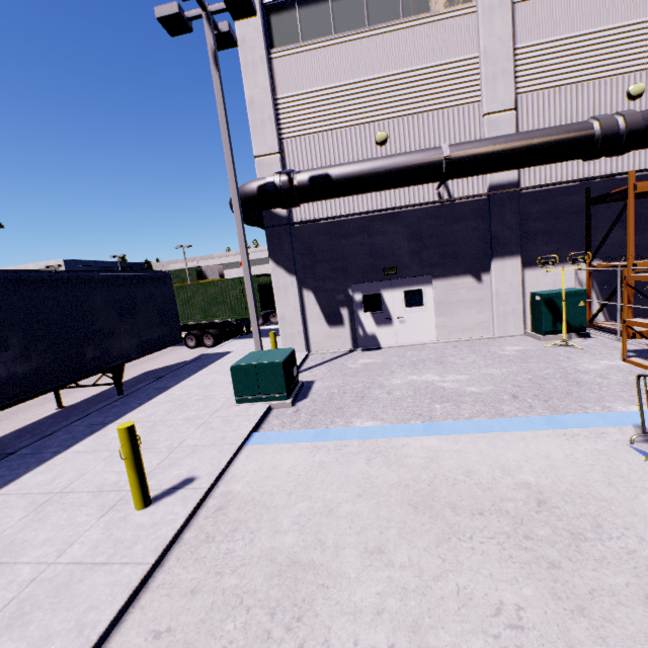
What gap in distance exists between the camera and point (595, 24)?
1015 centimetres

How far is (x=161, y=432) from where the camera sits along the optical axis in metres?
6.83

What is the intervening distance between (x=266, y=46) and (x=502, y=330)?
13131 millimetres

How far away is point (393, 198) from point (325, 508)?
34.5 feet

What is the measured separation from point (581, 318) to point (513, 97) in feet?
24.6

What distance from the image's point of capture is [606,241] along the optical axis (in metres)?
11.0

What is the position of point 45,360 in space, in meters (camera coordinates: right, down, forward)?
(-6.51, 0.86, 7.56)

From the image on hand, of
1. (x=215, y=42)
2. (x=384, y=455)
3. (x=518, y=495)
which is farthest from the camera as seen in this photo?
(x=215, y=42)

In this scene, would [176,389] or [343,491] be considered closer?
[343,491]

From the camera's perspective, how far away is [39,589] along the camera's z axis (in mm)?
3330

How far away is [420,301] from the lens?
1223 cm

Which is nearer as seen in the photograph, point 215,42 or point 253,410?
point 253,410

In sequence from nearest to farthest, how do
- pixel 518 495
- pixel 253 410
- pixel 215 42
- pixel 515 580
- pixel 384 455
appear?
pixel 515 580
pixel 518 495
pixel 384 455
pixel 253 410
pixel 215 42

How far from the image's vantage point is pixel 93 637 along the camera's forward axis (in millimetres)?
2783

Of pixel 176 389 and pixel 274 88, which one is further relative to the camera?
pixel 274 88

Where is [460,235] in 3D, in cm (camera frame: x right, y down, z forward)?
(488, -317, 1160)

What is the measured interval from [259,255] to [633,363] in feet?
223

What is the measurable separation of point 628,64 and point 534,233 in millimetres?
5606

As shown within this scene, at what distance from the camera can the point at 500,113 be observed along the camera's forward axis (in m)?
10.7

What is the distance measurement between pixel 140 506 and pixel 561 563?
490cm

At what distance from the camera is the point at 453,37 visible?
35.1 feet

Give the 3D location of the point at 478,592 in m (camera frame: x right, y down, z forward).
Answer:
(1.36, 2.36, 2.85)

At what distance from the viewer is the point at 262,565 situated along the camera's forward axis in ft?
11.2
